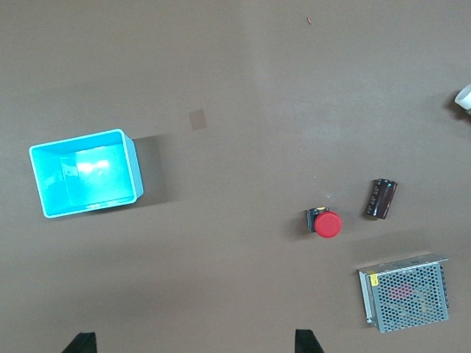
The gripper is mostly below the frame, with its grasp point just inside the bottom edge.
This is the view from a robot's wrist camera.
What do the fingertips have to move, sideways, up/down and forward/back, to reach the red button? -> right 6.5 inches, up 0.8 inches and forward 12.3 inches
